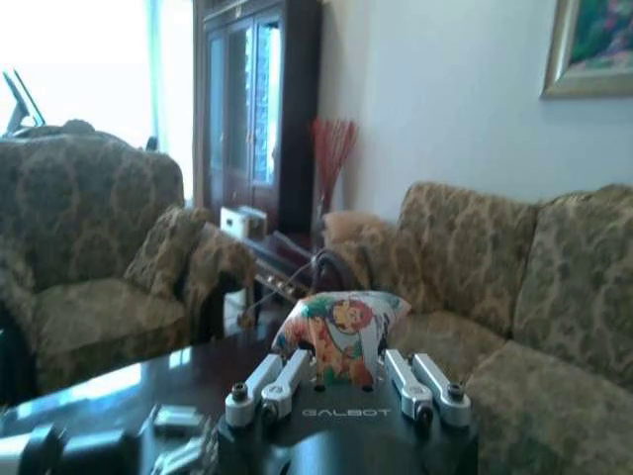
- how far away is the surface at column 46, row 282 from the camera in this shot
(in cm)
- The camera is 155.4cm from the surface at column 46, row 282.
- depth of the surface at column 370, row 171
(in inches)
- 102.4in or so.
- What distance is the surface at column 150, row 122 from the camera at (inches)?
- That's 144.5in.
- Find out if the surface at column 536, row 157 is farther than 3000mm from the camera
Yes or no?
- No.
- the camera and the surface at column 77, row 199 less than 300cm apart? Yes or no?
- Yes.
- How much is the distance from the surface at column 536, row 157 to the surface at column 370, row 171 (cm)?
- Best guess: 114.7cm.
